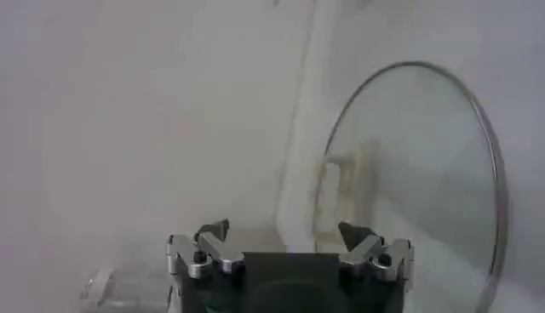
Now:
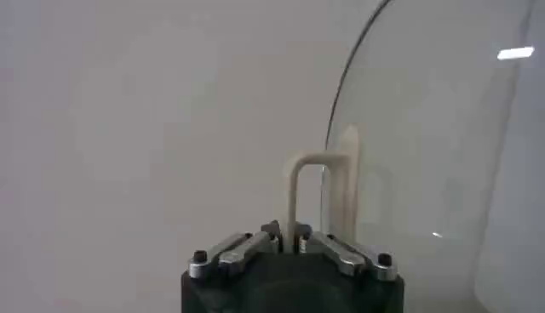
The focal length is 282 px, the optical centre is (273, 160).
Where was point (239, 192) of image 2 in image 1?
[77, 122]
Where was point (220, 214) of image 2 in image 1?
[56, 143]
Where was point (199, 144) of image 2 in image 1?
[31, 71]
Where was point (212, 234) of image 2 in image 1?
[48, 163]
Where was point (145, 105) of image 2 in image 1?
out of view
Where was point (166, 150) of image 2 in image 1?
out of view
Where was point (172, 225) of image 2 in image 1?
[0, 154]
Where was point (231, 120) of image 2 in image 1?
[66, 50]
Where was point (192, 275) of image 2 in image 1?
on the gripper
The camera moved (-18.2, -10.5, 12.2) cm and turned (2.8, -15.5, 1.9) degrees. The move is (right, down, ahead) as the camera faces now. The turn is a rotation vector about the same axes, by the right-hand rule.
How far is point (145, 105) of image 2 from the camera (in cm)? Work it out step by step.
Same point in image 1: out of view, so can't triangulate
Estimated depth ≈ 57.5 cm
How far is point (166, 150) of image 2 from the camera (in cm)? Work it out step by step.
Same point in image 1: out of view, so can't triangulate
Estimated depth ≈ 58.3 cm
